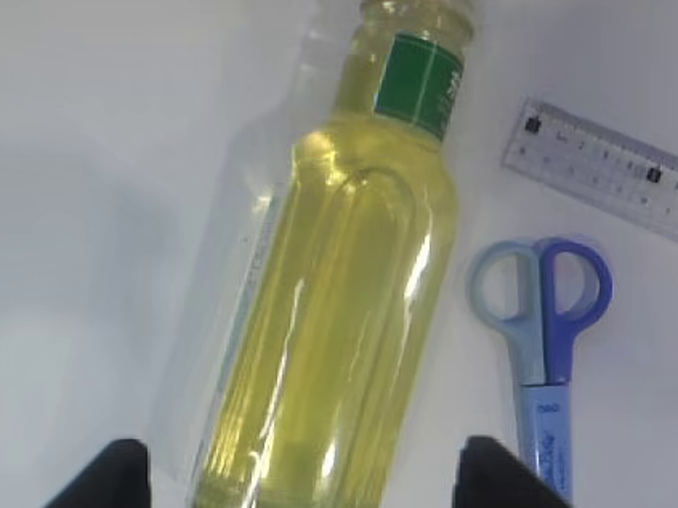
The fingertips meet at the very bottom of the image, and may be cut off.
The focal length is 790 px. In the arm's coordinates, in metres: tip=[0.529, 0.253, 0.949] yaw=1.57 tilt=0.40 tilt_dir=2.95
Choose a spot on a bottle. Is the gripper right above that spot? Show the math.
Bottle: at (321, 366)
Where the gripper would land: (265, 399)
Gap right in the picture ≈ 0.017 m
Gap up in the picture ≈ 0.011 m
Picture right, in the arm's axes = (cos(yaw), sin(yaw)) = (cos(1.57), sin(1.57)) = (0.001, 1.000)
Picture up, in the arm's axes = (-sin(yaw), cos(yaw)) = (-1.000, 0.001)
Move = gap right · picture right + gap up · picture up = 0.017 · (0.001, 1.000) + 0.011 · (-1.000, 0.001) = (-0.011, 0.017) m
New position = tip + move = (0.529, 0.253) + (-0.011, 0.017) = (0.518, 0.270) m
Length of the move = √((-0.011)² + 0.017²) = 0.02025 m
Lined up (within 0.02 m)? 0.02025 ≥ 0.02, so no
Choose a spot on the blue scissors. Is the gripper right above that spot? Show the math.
Blue scissors: at (540, 335)
Where the gripper would land: (265, 399)
Gap right in the picture ≈ 0.108 m
Gap up in the picture ≈ 0.018 m
Picture right, in the arm's axes = (cos(yaw), sin(yaw)) = (cos(1.57), sin(1.57)) = (0.001, 1.000)
Picture up, in the arm's axes = (-sin(yaw), cos(yaw)) = (-1.000, 0.001)
Move = gap right · picture right + gap up · picture up = 0.108 · (0.001, 1.000) + 0.018 · (-1.000, 0.001) = (-0.018, 0.108) m
New position = tip + move = (0.529, 0.253) + (-0.018, 0.108) = (0.511, 0.361) m
Length of the move = √((-0.018)² + 0.108²) = 0.109 m
Lined up (within 0.02 m)? 0.109 ≥ 0.02, so no
